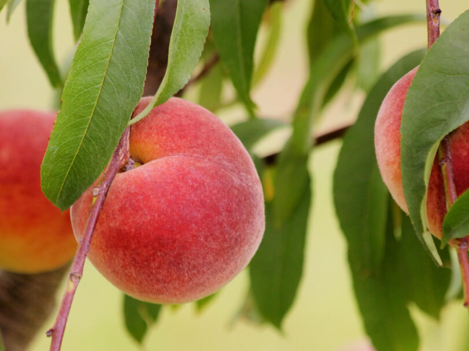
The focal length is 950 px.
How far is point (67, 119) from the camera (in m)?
0.317
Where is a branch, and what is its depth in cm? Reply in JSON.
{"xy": [84, 251], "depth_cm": 29.9}
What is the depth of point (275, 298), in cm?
53.5
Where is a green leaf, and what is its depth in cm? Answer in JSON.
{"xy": [373, 228], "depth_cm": 47.5}
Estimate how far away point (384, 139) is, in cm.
33.5
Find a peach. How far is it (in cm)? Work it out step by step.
Position in the image: (177, 209)
Opposite edges: (144, 299), (211, 113)
Span in pixels = √((211 - 144)² + (299 - 113)²) = 198 px
Real span ≈ 7.0 cm
Depth = focal length · real span / span in pixels = 950 · 7.0 / 198 = 33.6 cm
